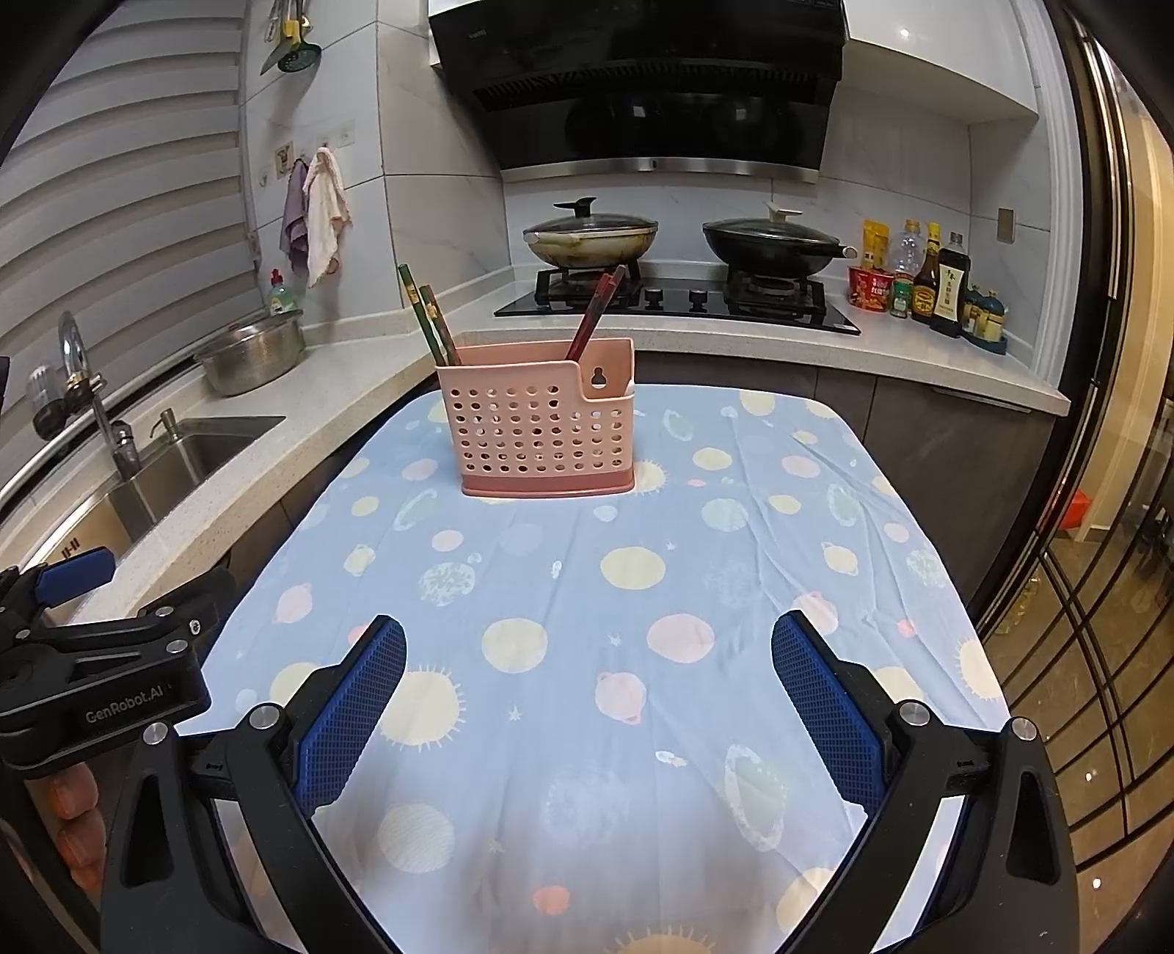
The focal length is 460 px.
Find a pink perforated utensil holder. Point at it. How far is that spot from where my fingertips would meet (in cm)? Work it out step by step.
Where the fingertips would meet: at (593, 618), depth ≈ 12.9 cm
Pink perforated utensil holder: at (536, 422), depth ≈ 42.1 cm
Forward = object depth - fingertip depth = 42.1 - 12.9 = 29.2 cm
Right of the fingertips ≈ -5.2 cm
Down from the fingertips ≈ -10.3 cm
Distance = √(forward² + right² + down²) = √(29.2² + (-5.2)² + (-10.3)²) = 31.4 cm
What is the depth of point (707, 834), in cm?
19.7
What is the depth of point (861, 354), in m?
0.67
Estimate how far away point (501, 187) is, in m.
1.13
